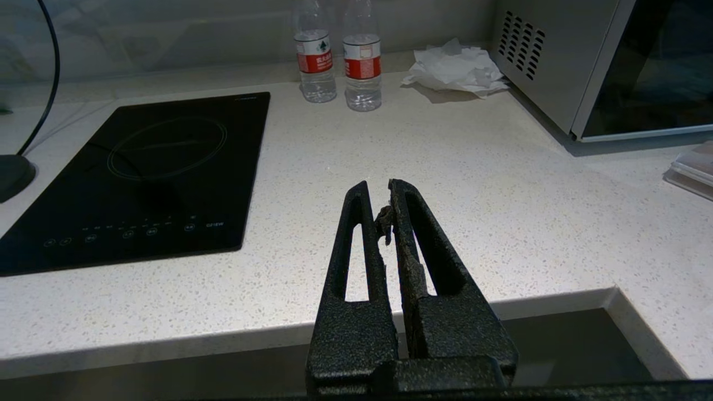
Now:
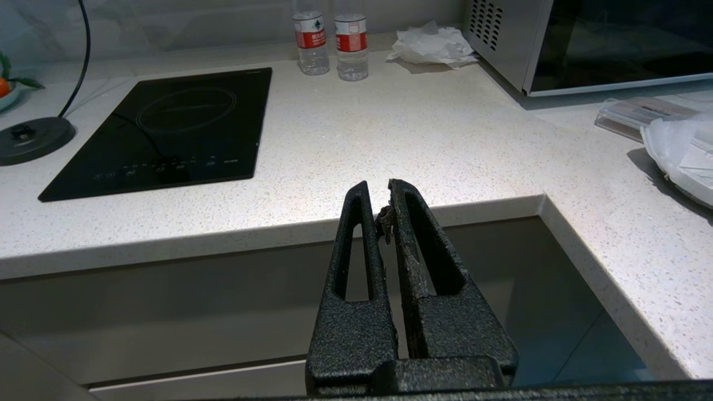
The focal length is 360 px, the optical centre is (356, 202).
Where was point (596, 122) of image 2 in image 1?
[665, 177]
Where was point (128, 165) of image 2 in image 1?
[89, 226]
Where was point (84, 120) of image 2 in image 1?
[49, 157]
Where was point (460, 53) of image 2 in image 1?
[489, 79]
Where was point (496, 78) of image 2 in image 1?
[532, 111]
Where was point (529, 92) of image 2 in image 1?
[580, 137]
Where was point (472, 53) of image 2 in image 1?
[501, 78]
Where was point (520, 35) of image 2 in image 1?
[570, 67]
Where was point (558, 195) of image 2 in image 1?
[635, 289]
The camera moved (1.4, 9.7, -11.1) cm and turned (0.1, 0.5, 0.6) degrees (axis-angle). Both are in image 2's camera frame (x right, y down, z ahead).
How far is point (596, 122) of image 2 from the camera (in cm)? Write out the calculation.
Match in image 1: (665, 177)
Lens distortion: small
With the camera's turn undone = (665, 177) rotated by (-0.1, -0.5, -0.6) degrees = (659, 175)
Disparity in x = 659 - 596 = 63 px
Pixels from centre = 659 - 356 = 303 px
Depth = (focal length × move right - pixels from centre × move ahead) / disparity = (360 × 1.4 - 303 × (-11.1)) / 63 = (504 - (-3363.3)) / 63 = 3867.3 / 63 = 61.4 cm
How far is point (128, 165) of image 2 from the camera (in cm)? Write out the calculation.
Match in image 1: (89, 226)
Lens distortion: small
With the camera's turn undone = (89, 226) rotated by (-0.1, -0.5, -0.6) degrees = (84, 230)
Disparity in y = 230 - 165 = 65 px
Pixels from centre = 230 - 202 = 28 px
Depth = (focal length × move down - pixels from centre × move ahead) / disparity = (360 × 9.7 - 28 × (-11.1)) / 65 = (3492 - (-310.8)) / 65 = 3802.8 / 65 = 58.5 cm
